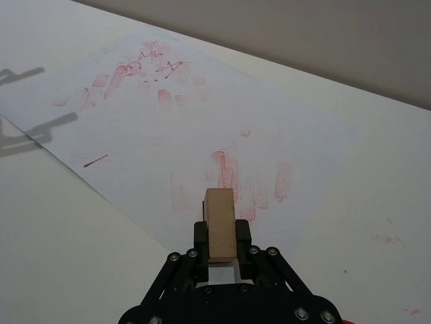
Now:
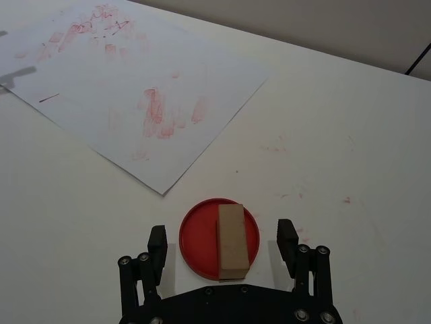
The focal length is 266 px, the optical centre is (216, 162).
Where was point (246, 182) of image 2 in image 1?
[357, 291]
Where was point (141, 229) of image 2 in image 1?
out of view
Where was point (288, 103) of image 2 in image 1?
[389, 174]
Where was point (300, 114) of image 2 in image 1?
[406, 189]
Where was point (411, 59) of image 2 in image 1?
out of view
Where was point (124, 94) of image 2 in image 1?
[186, 158]
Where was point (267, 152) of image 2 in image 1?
[377, 245]
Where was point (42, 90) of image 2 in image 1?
[85, 151]
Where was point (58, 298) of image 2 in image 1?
out of view
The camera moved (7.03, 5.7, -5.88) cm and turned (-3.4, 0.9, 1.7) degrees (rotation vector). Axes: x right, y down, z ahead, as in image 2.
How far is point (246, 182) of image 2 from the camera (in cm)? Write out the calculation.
Same point in image 1: (357, 291)
Lens distortion: small
Without the rotation = (357, 291) rotated by (3.4, -0.9, -1.7) degrees = (352, 267)
Disparity in x = 352 - 246 = 106 px
Pixels from centre = 352 - 216 = 136 px
Depth = (focal length * move right - pixels from centre * move ahead) / disparity = (266 * 7.03 - 136 * (-5.88)) / 106 = (1869.98 - (-799.68)) / 106 = 2669.66 / 106 = 25.2 cm
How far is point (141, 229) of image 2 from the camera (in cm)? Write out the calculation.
Same point in image 1: out of view, so can't triangulate
Depth by eye ~ 22.0 cm
